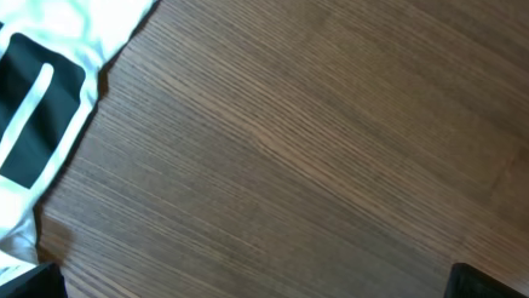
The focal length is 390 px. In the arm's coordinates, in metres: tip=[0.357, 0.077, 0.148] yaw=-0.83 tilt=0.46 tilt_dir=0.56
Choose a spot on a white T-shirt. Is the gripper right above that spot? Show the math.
White T-shirt: at (11, 4)
Going straight down, the gripper lands at: (235, 194)
Error right in the image ≈ -0.129 m
Error up in the image ≈ 0.111 m
Image right, in the arm's axes = (cos(yaw), sin(yaw)) = (cos(-0.83), sin(-0.83)) = (0.675, -0.738)
Image up, in the arm's axes = (-sin(yaw), cos(yaw)) = (0.738, 0.675)
Move = error right * image right + error up * image up = -0.129 * (0.675, -0.738) + 0.111 * (0.738, 0.675) = (-0.005, 0.170) m
New position = tip + move = (0.357, 0.077) + (-0.005, 0.170) = (0.352, 0.247) m
Distance to move = sqrt((-0.005)^2 + 0.170^2) = 0.170 m
Lined up (within 0.02 m)? 0.170 >= 0.02, so no
